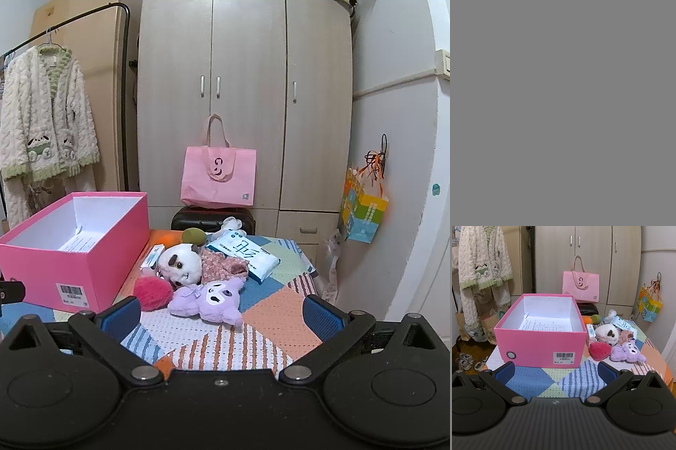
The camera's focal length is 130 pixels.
| excess range of the surface at [478, 263] relative to the patchwork-covered table at [536, 381] | 37.0 cm |
| depth reading for the open pink box at [539, 344] | 27.0 cm |
| the fleece robe at [483, 264] z distance from camera | 68.7 cm |
| the patchwork-covered table at [536, 381] to the purple plush at [628, 352] straight line | 25.8 cm |
| more distant of the red fluffy heart at [599, 350] / the surface at [526, 383] | the red fluffy heart at [599, 350] |
